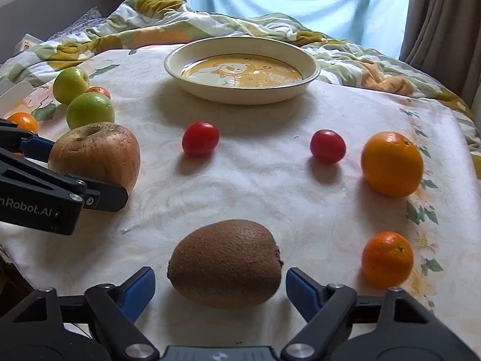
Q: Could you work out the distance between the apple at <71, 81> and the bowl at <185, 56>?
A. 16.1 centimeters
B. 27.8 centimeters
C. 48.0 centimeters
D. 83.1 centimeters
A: A
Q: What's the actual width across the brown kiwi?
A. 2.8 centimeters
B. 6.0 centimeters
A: B
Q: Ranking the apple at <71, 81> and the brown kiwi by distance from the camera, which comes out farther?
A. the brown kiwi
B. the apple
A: B
